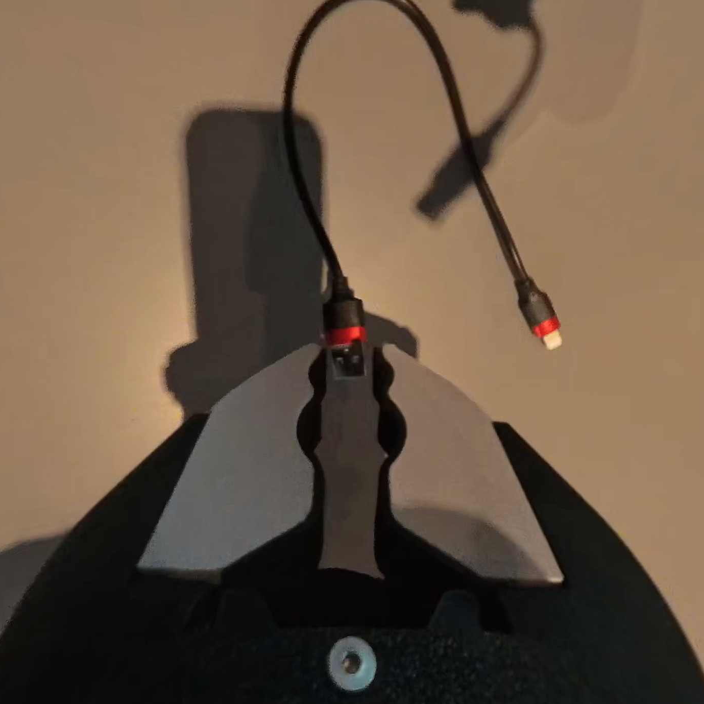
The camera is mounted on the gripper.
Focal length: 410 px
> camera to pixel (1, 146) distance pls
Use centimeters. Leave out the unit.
13.6
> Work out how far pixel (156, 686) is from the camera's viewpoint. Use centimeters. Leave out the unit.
4.5
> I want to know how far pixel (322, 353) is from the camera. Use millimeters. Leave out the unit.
121
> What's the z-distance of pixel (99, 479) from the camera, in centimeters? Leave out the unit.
15.4
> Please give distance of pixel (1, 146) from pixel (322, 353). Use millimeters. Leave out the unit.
124
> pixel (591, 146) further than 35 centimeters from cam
no
